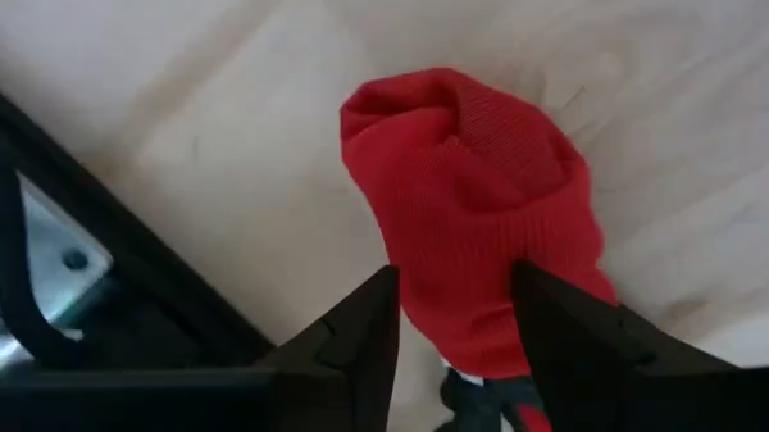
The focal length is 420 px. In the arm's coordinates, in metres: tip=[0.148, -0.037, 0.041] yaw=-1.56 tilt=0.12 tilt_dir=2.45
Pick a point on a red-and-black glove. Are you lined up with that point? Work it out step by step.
Red-and-black glove: at (474, 214)
Where the gripper would land: (452, 277)
Error right in the picture ≈ 0.005 m
Error up in the picture ≈ 0.018 m
Picture right, in the arm's axes = (cos(yaw), sin(yaw)) = (cos(-1.56), sin(-1.56)) = (0.011, -1.000)
Picture up, in the arm's axes = (-sin(yaw), cos(yaw)) = (1.000, 0.011)
Move = error right * picture right + error up * picture up = 0.005 * (0.011, -1.000) + 0.018 * (1.000, 0.011) = (0.018, -0.005) m
Goal = tip + move = (0.148, -0.037) + (0.018, -0.005) = (0.166, -0.042) m
Distance to move = sqrt(0.018^2 + (-0.005)^2) = 0.019 m
Lined up (within 0.02 m)? 0.019 < 0.02, so yes
